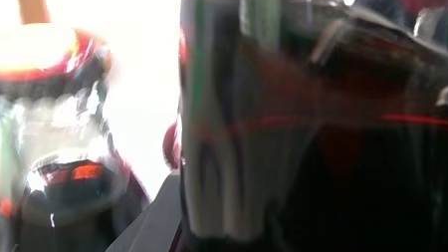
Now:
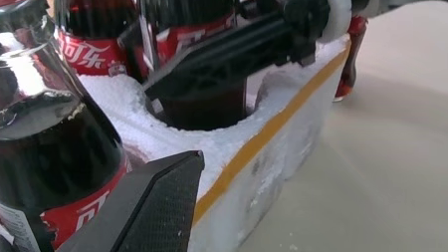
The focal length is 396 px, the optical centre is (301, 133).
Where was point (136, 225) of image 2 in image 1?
on the gripper
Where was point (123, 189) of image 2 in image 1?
on the gripper
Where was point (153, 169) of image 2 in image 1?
on the gripper
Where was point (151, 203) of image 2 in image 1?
on the gripper
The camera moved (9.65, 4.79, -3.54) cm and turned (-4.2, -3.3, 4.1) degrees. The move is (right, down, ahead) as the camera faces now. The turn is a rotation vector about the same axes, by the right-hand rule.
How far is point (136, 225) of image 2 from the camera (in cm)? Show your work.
Match in image 1: it moves with the camera, so can't triangulate
Depth by eye ≈ 6.5 cm
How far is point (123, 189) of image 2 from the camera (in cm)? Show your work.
Match in image 1: it moves with the camera, so can't triangulate
Depth by eye ≈ 7.4 cm
